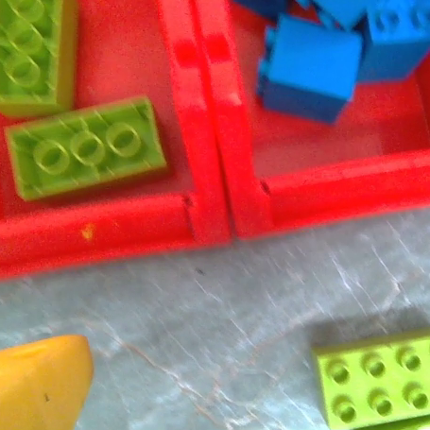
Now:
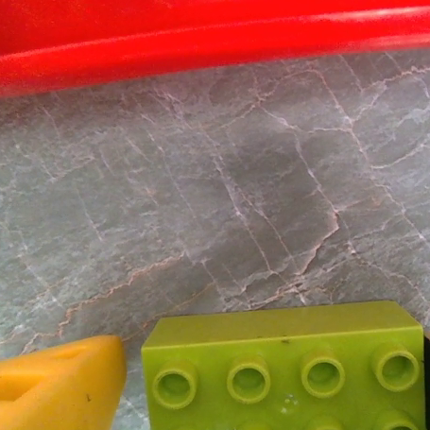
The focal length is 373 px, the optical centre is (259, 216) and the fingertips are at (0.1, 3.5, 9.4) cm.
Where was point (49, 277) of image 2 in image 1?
[246, 329]
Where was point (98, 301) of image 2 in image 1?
[274, 341]
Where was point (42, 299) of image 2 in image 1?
[242, 342]
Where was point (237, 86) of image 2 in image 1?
[343, 223]
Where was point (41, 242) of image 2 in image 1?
[241, 309]
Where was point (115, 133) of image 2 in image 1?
[282, 249]
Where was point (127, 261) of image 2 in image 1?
[288, 316]
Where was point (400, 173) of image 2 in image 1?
[426, 259]
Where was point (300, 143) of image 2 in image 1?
[375, 248]
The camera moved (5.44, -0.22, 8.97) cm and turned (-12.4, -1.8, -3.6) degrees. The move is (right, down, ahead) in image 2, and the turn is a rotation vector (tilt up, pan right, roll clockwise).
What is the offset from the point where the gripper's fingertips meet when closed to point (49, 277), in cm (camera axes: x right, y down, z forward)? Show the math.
Match in image 1: (246, 329)
Lens distortion: small
Without the rotation = (246, 329) rotated by (12.4, 1.8, 3.6) degrees = (254, 244)
Shift in x = 254 - 49 = 205 px
Pixels from centre = 254 - 259 = -5 px
Depth = (focal length * move right - pixels from centre * move ahead) / shift = (373 * 5.44 - (-5) * 8.97) / 205 = (2029.12 - (-44.85)) / 205 = 2073.97 / 205 = 10.1 cm
Right of the camera = (x - centre x) * depth / focal length = (49 - 259) * 10.1 / 373 = -5.7 cm
Down from the camera = (y - centre y) * depth / focal length = (277 - 216) * 10.1 / 373 = 1.7 cm
From the fingertips = (right, down, depth) - fingertips = (-5.7, 1.7, 10.1) - (0.1, 3.5, 9.4) = (-5.8, -1.8, 0.7) cm
Is that point where the fingertips would close? no
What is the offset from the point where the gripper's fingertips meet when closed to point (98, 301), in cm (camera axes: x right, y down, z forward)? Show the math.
Match in image 1: (274, 341)
Lens distortion: small
Without the rotation = (274, 341) rotated by (12.4, 1.8, 3.6) degrees = (280, 257)
Shift in x = 280 - 98 = 182 px
Pixels from centre = 280 - 259 = 21 px
Depth = (focal length * move right - pixels from centre * move ahead) / shift = (373 * 5.44 - 21 * 8.97) / 182 = (2029.12 - 188.37) / 182 = 1840.75 / 182 = 10.1 cm
Right of the camera = (x - centre x) * depth / focal length = (98 - 259) * 10.1 / 373 = -4.4 cm
Down from the camera = (y - centre y) * depth / focal length = (301 - 216) * 10.1 / 373 = 2.3 cm
From the fingertips = (right, down, depth) - fingertips = (-4.4, 2.3, 10.1) - (0.1, 3.5, 9.4) = (-4.5, -1.2, 0.7) cm
Is that point where the fingertips would close? maybe
